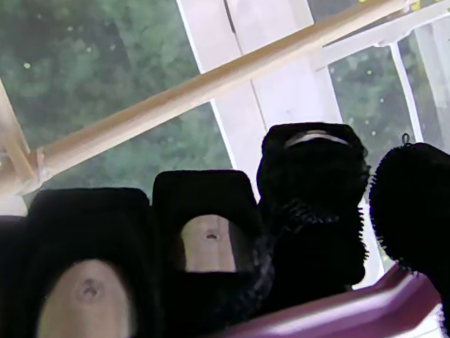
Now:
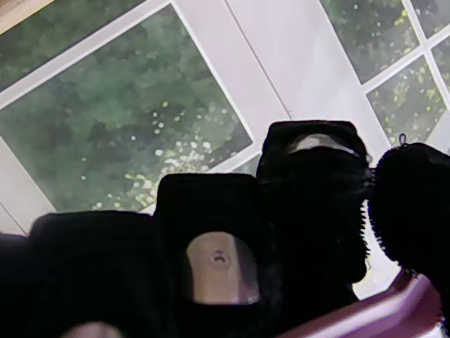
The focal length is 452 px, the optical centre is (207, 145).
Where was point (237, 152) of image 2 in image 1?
hidden
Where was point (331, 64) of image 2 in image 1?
hidden
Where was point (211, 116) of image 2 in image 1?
hidden
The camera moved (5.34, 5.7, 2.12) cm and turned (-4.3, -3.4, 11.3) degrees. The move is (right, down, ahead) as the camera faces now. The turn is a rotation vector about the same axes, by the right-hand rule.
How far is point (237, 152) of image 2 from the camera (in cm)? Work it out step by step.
Same point in image 1: hidden, so can't triangulate
Depth ≈ 51.8 cm
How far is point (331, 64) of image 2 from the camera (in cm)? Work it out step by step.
Same point in image 1: hidden, so can't triangulate
Depth ≈ 52.0 cm
